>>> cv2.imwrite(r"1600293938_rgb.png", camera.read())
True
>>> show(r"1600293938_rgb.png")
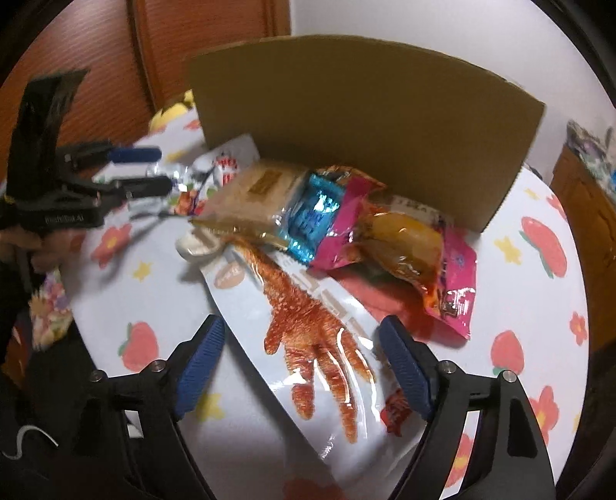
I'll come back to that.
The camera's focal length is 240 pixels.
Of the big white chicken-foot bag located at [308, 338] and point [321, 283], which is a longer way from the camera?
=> Point [321, 283]
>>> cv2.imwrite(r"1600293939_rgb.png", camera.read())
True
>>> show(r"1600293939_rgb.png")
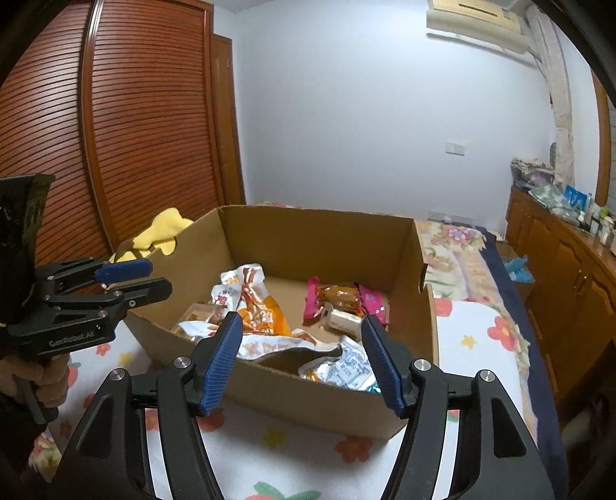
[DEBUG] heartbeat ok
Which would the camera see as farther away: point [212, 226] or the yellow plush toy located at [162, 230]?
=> The yellow plush toy located at [162, 230]
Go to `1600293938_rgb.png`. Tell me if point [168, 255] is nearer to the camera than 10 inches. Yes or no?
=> Yes
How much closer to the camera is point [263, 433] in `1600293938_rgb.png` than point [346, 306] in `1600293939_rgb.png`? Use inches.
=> 8.2 inches
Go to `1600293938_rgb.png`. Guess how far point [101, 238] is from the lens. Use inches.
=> 6.9 inches
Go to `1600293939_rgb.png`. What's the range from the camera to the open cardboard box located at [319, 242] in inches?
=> 13.3 inches
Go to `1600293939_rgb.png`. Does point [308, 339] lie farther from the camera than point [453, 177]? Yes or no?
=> No
